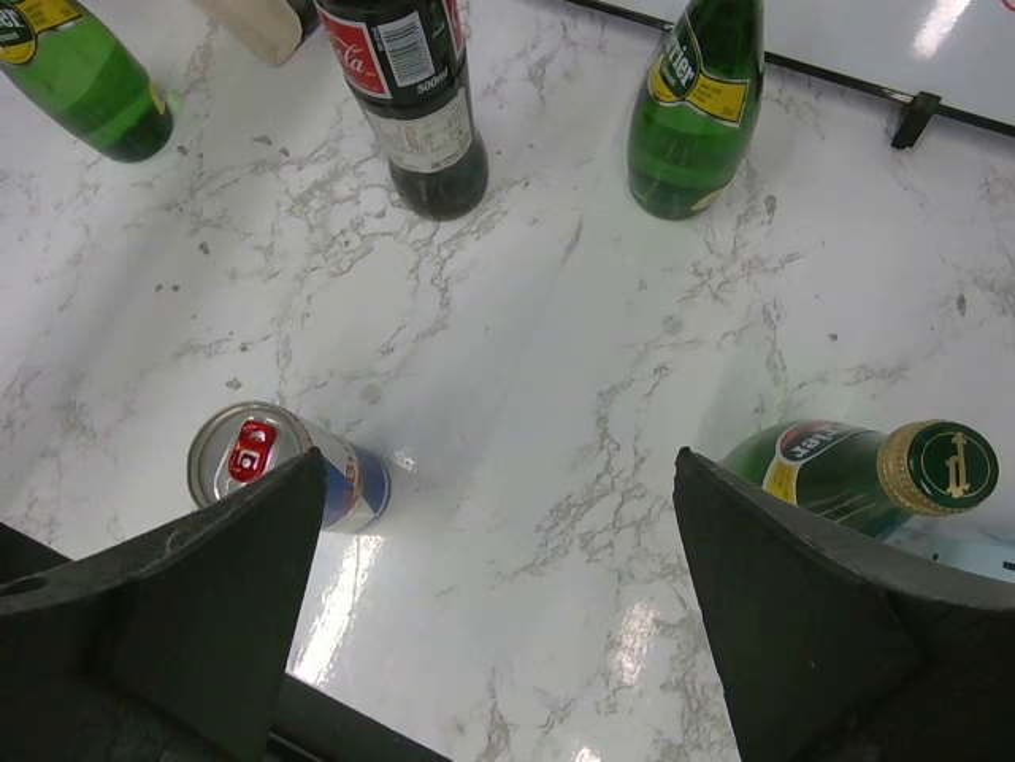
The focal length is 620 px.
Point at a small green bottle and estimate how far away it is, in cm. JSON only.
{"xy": [61, 56], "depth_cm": 36.6}
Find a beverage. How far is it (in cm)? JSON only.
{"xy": [700, 99], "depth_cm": 30.1}
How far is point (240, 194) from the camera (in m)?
0.440
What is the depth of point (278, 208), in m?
0.434
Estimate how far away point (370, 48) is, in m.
0.271
